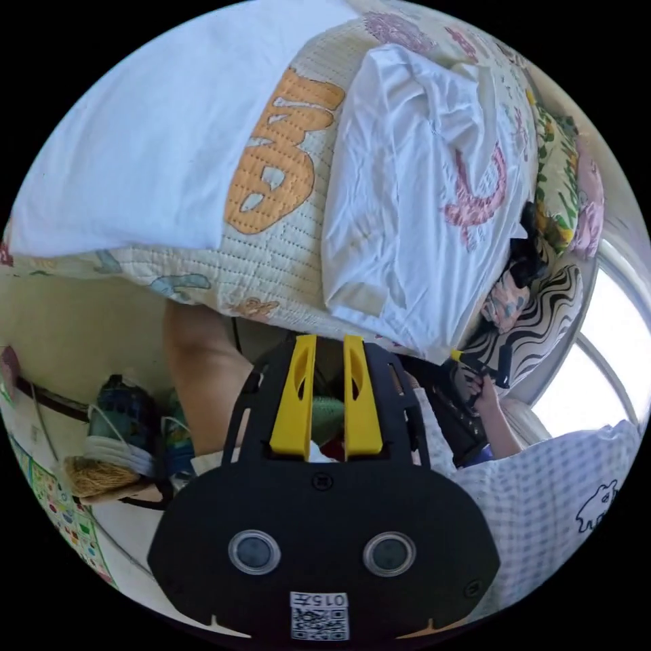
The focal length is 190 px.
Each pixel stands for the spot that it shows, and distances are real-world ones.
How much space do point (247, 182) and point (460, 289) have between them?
542 mm

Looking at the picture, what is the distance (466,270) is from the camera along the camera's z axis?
41.8cm

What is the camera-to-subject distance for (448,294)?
43.3 cm

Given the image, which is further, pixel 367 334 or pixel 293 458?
pixel 367 334

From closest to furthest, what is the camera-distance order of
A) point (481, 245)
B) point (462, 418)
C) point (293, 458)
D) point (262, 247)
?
point (293, 458)
point (262, 247)
point (481, 245)
point (462, 418)

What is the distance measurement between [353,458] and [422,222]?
0.353m

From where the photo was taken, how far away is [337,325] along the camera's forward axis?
34.1 centimetres

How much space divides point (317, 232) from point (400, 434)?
225mm

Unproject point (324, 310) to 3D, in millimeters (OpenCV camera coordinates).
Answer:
(-6, -36, 298)

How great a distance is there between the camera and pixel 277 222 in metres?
0.184

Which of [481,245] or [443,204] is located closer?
[443,204]

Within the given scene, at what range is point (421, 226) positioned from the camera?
0.278 meters

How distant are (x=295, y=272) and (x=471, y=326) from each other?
866 mm

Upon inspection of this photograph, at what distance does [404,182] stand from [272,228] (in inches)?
7.94

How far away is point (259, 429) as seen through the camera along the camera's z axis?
0.215ft

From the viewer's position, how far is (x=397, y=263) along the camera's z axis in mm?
305

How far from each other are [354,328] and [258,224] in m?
0.253

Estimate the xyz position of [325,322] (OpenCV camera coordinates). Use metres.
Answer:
(-0.004, -0.018, 0.321)

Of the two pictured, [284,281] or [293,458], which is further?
[284,281]

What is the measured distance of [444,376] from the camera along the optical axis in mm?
891

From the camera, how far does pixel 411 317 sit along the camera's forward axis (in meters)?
0.410

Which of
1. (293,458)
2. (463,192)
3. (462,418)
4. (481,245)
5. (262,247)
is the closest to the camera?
(293,458)

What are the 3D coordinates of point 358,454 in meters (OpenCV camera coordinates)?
(0.011, 0.044, 0.060)
